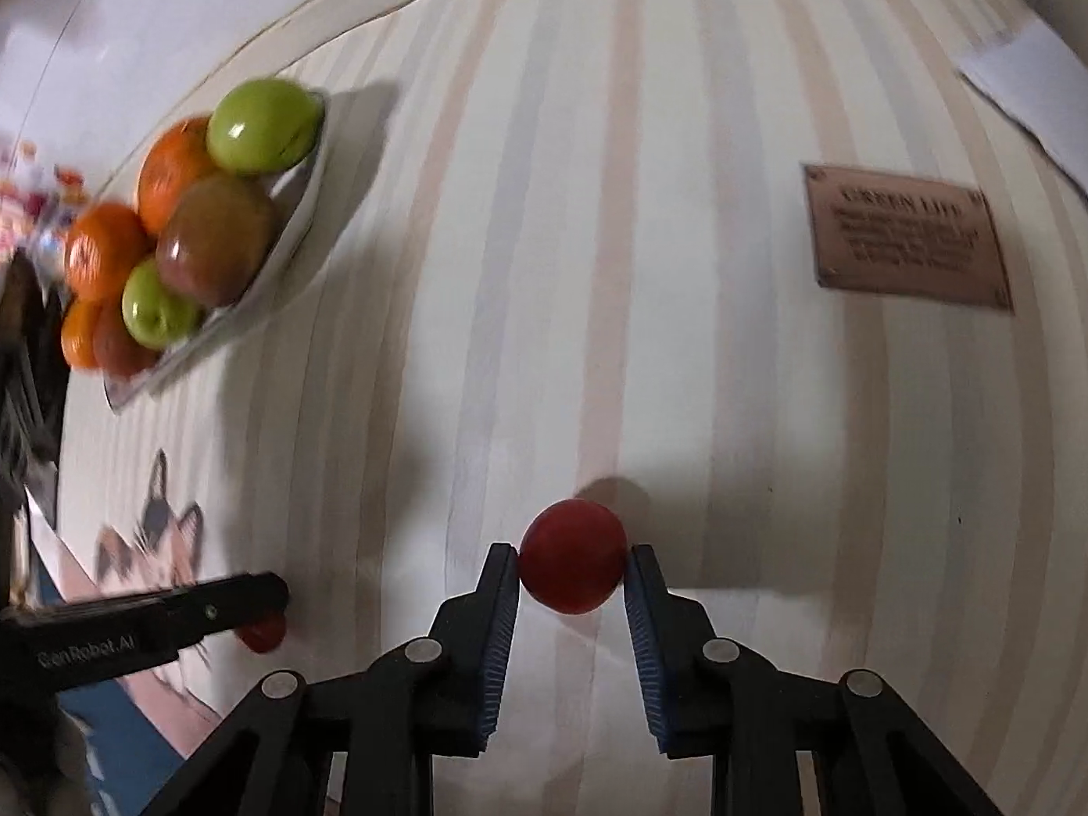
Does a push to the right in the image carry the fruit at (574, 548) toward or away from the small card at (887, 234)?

toward

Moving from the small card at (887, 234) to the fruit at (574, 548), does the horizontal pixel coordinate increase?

no

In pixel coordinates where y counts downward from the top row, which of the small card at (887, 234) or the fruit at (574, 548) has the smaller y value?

the small card

